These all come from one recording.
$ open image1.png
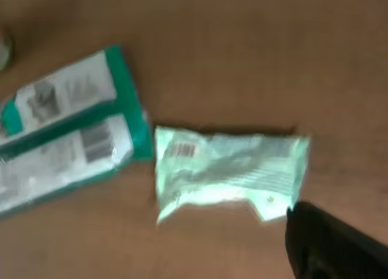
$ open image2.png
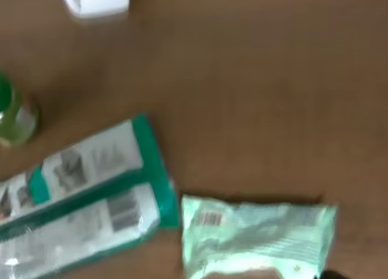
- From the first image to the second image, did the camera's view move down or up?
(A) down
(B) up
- B
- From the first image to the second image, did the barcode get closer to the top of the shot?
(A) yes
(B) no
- B
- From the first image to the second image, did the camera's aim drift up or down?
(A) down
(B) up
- B
